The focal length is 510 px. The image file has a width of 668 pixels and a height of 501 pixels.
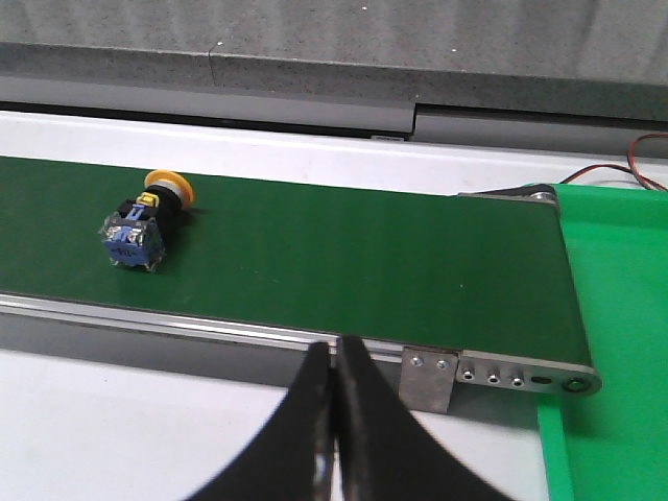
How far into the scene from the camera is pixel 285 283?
328mm

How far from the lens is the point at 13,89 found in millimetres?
597

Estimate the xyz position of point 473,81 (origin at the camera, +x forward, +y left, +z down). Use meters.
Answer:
(0.477, -0.126, -0.147)

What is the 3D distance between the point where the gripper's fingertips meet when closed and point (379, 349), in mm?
181

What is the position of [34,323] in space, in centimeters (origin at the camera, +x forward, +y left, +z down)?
(36.1, 21.2, 5.8)

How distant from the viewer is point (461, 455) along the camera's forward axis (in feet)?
1.01

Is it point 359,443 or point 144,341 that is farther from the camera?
point 144,341

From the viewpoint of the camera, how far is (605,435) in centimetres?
31.0

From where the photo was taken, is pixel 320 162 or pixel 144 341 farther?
pixel 320 162

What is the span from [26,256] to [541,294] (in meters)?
0.34

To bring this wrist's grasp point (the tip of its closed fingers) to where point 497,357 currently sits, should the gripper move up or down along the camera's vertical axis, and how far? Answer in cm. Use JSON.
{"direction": "down", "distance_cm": 3.3}

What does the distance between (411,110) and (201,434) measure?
1.185 feet

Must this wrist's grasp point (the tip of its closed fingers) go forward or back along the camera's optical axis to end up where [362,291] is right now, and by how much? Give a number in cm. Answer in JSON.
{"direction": "forward", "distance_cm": 20.5}

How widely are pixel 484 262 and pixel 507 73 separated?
0.22 metres

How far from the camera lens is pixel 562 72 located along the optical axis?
0.47 meters

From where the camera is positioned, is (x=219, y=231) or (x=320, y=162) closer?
(x=219, y=231)

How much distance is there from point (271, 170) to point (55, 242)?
0.714 feet

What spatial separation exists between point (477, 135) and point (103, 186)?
0.36 m

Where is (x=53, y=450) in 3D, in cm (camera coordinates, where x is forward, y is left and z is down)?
(31.5, 17.3, 12.8)

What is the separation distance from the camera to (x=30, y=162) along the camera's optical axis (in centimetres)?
42.7

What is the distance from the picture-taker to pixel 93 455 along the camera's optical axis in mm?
313

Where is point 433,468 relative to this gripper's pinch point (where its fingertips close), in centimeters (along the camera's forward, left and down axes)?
(-5.0, -1.2, -0.2)

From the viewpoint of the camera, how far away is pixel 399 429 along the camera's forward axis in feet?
0.25

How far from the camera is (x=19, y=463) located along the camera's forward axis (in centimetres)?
30.8

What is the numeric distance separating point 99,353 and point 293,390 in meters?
0.32

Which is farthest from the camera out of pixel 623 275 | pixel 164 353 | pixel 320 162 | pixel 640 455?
pixel 320 162

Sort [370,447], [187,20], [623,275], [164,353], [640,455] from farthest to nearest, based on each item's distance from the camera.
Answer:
[187,20]
[623,275]
[164,353]
[640,455]
[370,447]
